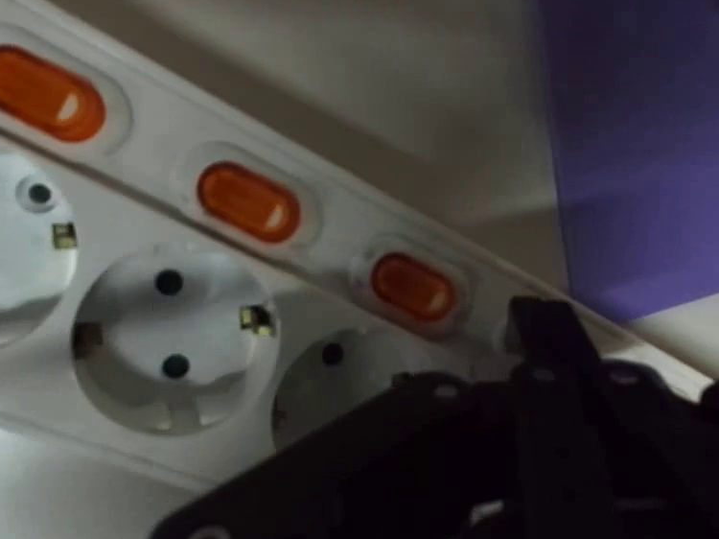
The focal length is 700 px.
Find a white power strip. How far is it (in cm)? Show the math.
Position in the image: (62, 215)
Endpoints: (24, 429), (214, 98)
Apparent span = sqrt((214 - 24)^2 + (429 - 98)^2) = 382 px
Actual span ≈ 7.0 cm
Depth = focal length * actual span / apparent span = 700 * 7.0 / 382 = 12.8 cm
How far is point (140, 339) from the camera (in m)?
0.144
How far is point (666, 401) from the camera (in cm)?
12.0
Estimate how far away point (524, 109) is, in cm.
20.9
